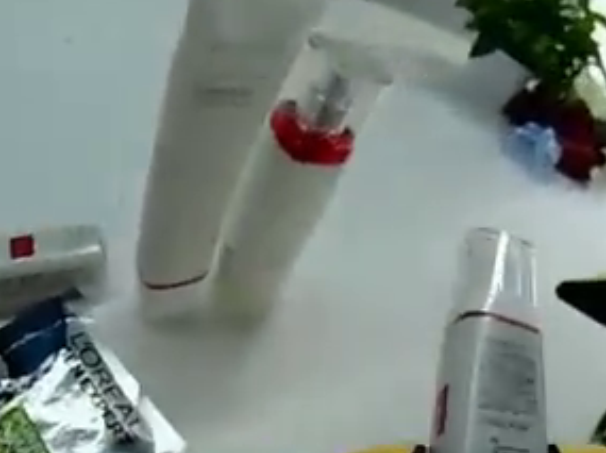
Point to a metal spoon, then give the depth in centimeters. can't see any metal spoon
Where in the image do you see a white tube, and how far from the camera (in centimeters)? 211,135, 18.3 centimetres
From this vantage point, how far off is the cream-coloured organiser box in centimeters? not in the image
